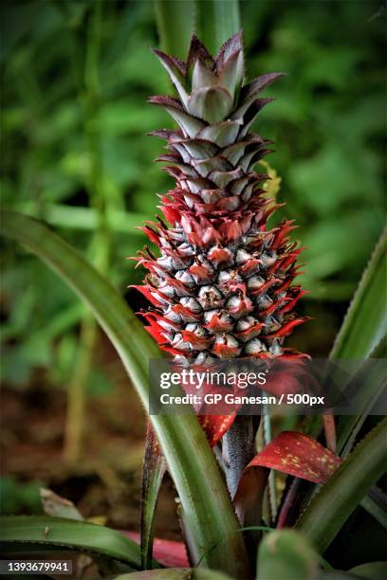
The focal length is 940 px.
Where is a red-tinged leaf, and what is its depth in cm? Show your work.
Pixel: (298, 457)
Edge pixels: (258, 453), (340, 463)
Size in pixels = √((340 − 258)² + (463 − 453)²) = 83 px
True size ≈ 4.5 cm
Distance from the camera = focal length × true size / size in pixels = 940 × 4.5 / 83 = 51.0 cm
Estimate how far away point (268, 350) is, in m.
0.51
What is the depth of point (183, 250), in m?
0.49
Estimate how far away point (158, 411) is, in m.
0.51
